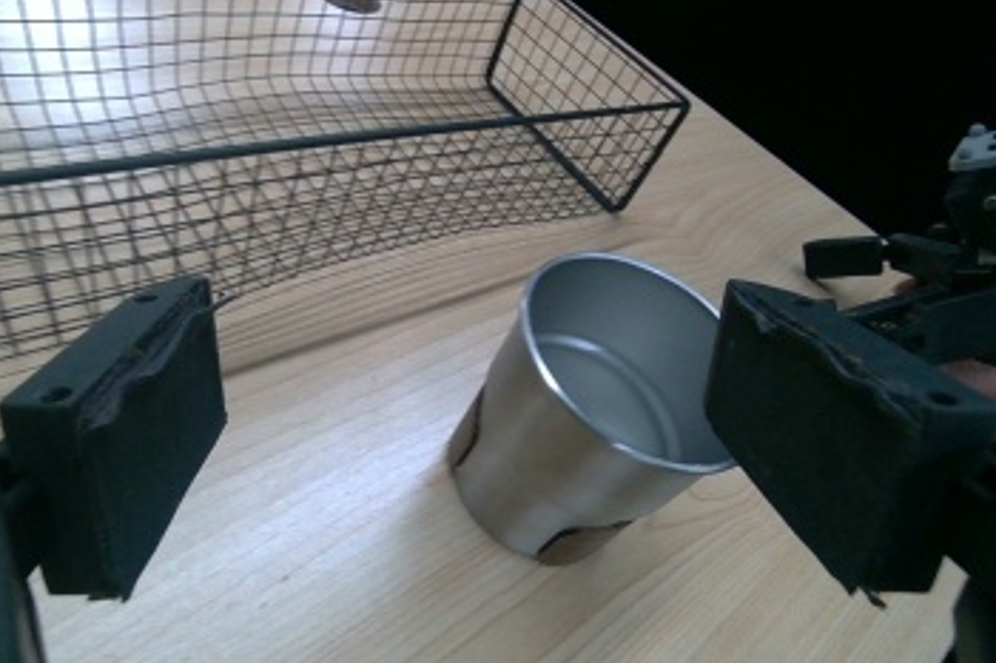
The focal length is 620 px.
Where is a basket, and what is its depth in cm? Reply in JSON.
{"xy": [98, 138], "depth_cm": 29.4}
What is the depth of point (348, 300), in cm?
27.4
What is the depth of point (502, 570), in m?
0.213
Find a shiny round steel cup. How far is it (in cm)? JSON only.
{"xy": [584, 439], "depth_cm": 15.8}
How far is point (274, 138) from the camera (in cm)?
33.1
